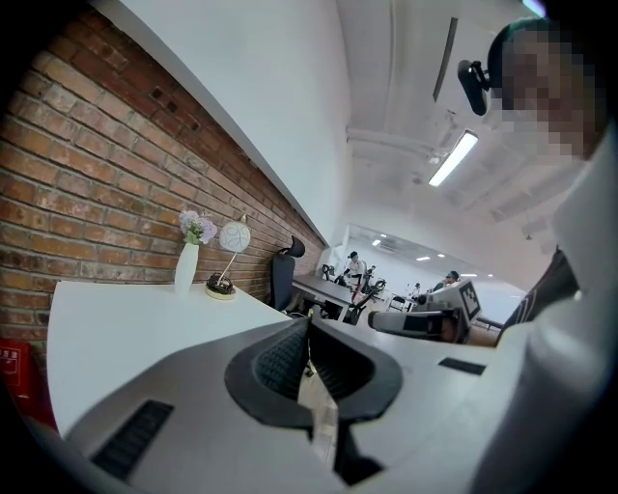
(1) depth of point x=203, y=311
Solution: The picture puts point x=203, y=311 at a depth of 451 millimeters.
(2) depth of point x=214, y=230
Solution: The picture puts point x=214, y=230 at a depth of 518 millimeters.
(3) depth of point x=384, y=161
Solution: The picture puts point x=384, y=161 at a depth of 2275 millimeters.
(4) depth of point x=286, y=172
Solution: The picture puts point x=286, y=172 at a depth of 821 millimeters.
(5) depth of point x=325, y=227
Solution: The picture puts point x=325, y=227 at a depth of 2195 millimeters.
